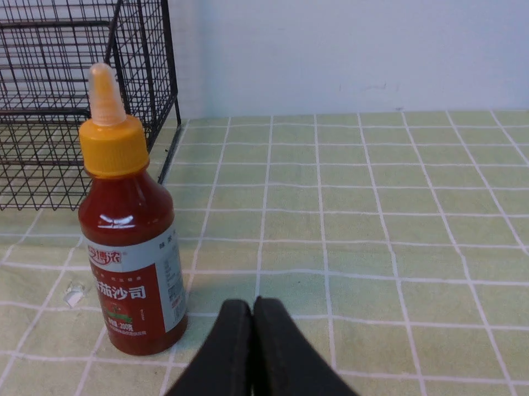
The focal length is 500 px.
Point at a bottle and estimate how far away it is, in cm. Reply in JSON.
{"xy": [125, 212], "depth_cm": 25.6}
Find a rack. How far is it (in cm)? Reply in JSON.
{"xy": [3, 80], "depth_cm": 57.9}
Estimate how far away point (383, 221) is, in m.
0.418
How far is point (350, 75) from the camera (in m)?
0.568
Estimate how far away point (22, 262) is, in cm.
39.4
